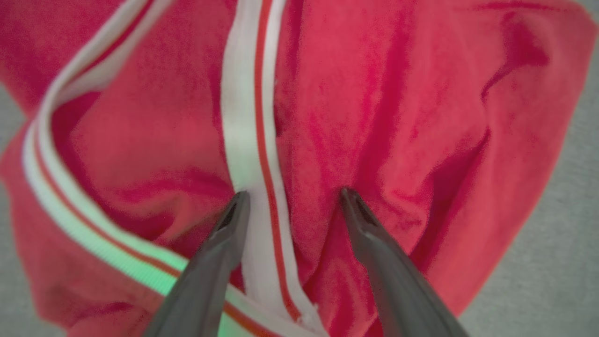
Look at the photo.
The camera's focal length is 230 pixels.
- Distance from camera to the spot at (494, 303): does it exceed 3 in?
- yep
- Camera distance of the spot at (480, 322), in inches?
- It's roughly 5.0 in from the lens.
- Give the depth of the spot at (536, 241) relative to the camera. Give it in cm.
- I'd say 13.3 cm.
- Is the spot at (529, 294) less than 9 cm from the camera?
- nope
